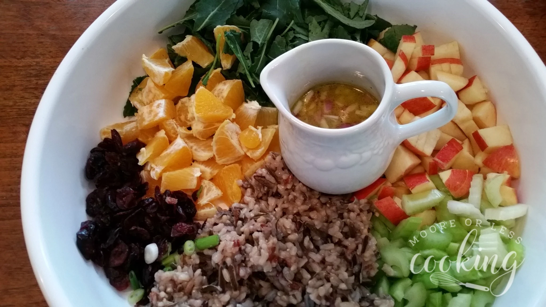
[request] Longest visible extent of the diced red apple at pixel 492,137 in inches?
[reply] 0.9 inches.
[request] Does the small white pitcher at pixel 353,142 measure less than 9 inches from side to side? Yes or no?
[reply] Yes.
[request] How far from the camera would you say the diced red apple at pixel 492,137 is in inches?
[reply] 12.7 inches.
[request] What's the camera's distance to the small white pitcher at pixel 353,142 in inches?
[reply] 11.1 inches.
